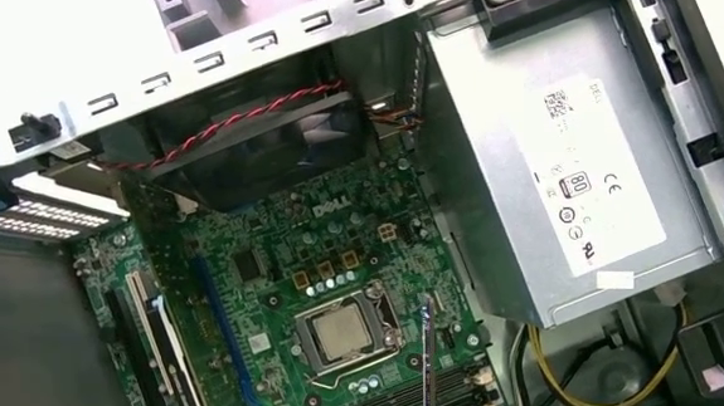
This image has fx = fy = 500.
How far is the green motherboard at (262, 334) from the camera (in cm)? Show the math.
Actual span ~ 23.9 cm
Endpoints: (123, 380), (453, 273)
Apparent span = sqrt((453 - 123)**2 + (380 - 273)**2) = 347 px
Depth = focal length * actual span / apparent span = 500 * 23.9 / 347 = 34.4 cm
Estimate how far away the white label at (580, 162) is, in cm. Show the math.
Actual span ~ 7.7 cm
Endpoints: (550, 88), (621, 259)
Apparent span = sqrt((621 - 550)**2 + (259 - 88)**2) = 185 px
Depth = focal length * actual span / apparent span = 500 * 7.7 / 185 = 20.8 cm
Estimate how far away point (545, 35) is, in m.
0.208
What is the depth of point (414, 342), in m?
0.345
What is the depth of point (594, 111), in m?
0.207
